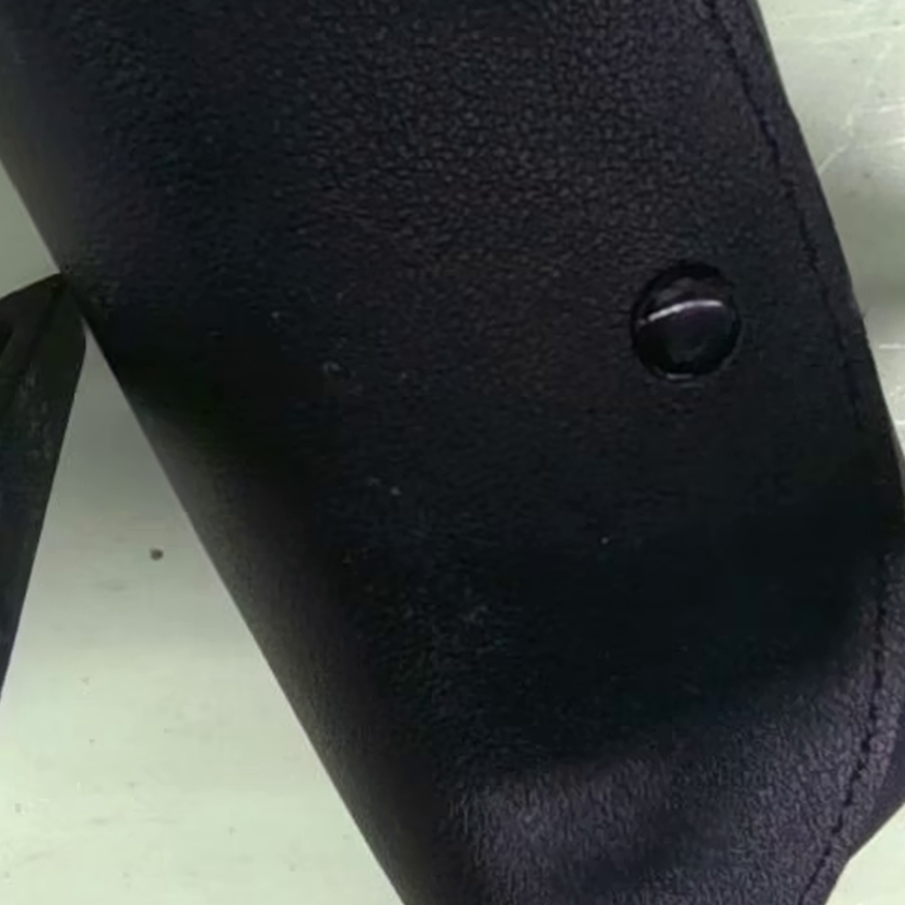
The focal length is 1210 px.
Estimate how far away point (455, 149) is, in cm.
9.7
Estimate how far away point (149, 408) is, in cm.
10.9
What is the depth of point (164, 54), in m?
0.092
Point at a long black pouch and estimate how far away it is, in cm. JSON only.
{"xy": [432, 293], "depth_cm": 10.0}
